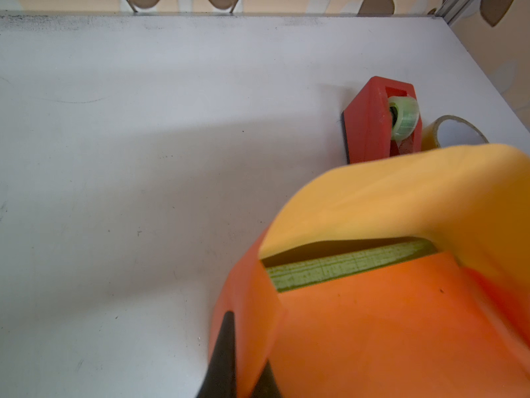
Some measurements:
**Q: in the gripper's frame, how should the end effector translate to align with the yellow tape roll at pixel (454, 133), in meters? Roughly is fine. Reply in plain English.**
Lining the jaws up with the yellow tape roll at pixel (454, 133) requires a translation of 0.29 meters right and 0.03 meters up.

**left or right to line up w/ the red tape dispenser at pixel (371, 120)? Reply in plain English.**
In the photo, the red tape dispenser at pixel (371, 120) is found to the right of the gripper.

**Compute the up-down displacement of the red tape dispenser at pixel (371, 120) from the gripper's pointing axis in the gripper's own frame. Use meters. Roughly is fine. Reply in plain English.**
The vertical component of the red tape dispenser at pixel (371, 120)'s offset from the gripper axis, in the wrist image, is 0.05 meters up.

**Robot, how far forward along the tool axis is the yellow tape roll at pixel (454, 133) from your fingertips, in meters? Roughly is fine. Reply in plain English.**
The approach depth from the fingertips to the yellow tape roll at pixel (454, 133) is about 0.23 meters.

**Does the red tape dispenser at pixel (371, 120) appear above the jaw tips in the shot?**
Yes.

